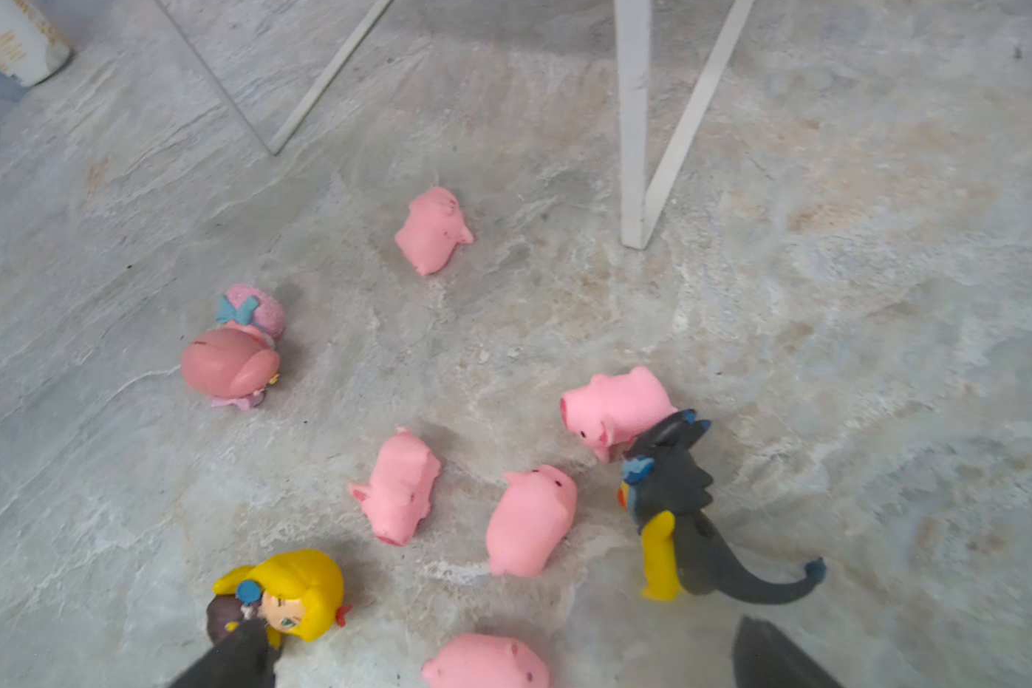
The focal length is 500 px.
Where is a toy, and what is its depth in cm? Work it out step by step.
Position in the image: (535, 513)
Opposite edges: (495, 510), (565, 534)
Span in pixels = √((565 - 495)² + (534 - 510)²) = 74 px
Real span ≈ 3.1 cm
Depth = focal length × real span / span in pixels = 500 × 3.1 / 74 = 20.9 cm
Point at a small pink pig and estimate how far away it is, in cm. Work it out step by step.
Position in the image: (391, 498)
Opposite edges: (374, 469), (429, 512)
Span in pixels = √((429 - 374)² + (512 - 469)²) = 70 px
Real span ≈ 3.1 cm
Depth = focal length × real span / span in pixels = 500 × 3.1 / 70 = 22.1 cm
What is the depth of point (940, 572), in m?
0.187
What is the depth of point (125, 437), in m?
0.301
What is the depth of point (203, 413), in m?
0.294
